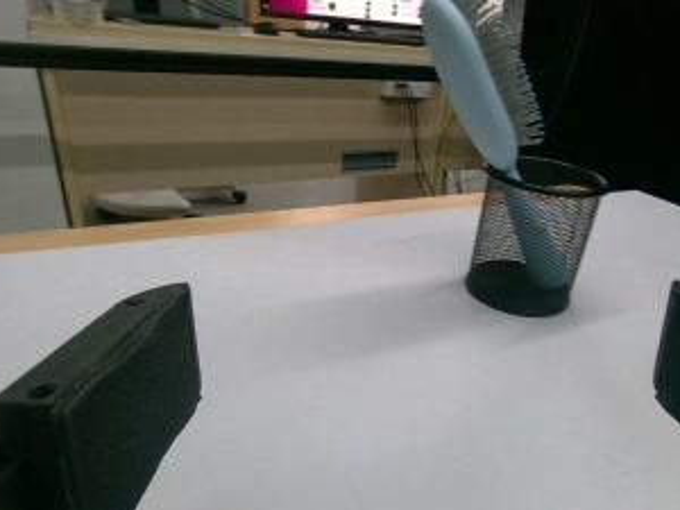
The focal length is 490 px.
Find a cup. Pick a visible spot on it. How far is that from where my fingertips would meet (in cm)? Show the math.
Where the fingertips would meet: pixel (414, 304), depth ≈ 11.4 cm
Cup: pixel (540, 209), depth ≈ 32.5 cm
Ahead = object depth − fingertip depth = 32.5 − 11.4 = 21.1 cm
Right of the fingertips ≈ 10.1 cm
Down from the fingertips ≈ -4.9 cm
Total distance = √(ahead² + right² + down²) = √(21.1² + 10.1² + (-4.9)²) = 23.9 cm
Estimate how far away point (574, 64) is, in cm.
143.5
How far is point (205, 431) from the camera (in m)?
0.236
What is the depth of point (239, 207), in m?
2.154
